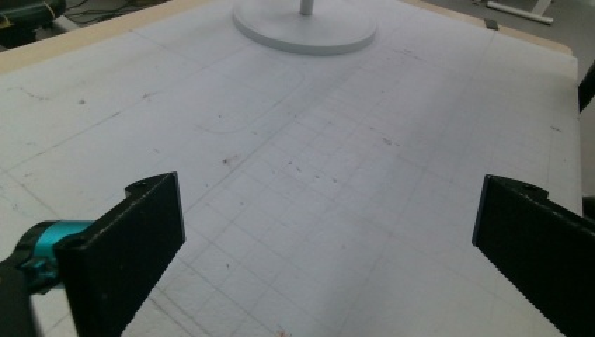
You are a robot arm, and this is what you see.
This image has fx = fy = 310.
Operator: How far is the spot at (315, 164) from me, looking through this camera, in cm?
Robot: 25.4 cm
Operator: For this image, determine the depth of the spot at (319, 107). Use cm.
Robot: 30.8 cm
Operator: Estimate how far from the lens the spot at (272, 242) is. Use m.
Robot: 0.203 m
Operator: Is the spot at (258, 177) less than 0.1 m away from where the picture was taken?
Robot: no
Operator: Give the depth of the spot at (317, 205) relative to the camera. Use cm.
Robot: 22.6 cm
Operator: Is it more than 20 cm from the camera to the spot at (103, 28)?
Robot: yes
